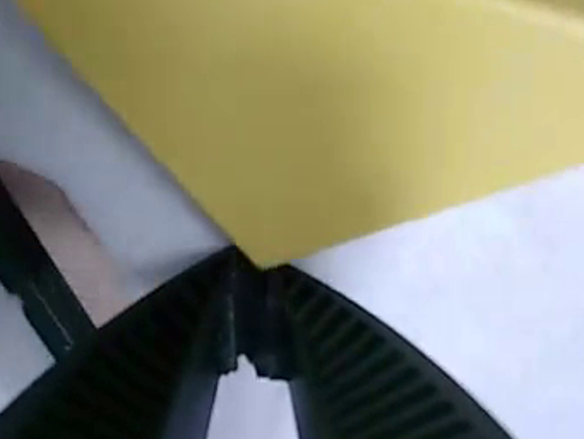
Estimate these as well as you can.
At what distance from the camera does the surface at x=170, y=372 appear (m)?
0.102
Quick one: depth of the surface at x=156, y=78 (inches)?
3.9
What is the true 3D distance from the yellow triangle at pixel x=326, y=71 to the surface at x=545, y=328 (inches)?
2.5
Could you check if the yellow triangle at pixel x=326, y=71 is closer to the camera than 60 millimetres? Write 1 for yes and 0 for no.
0
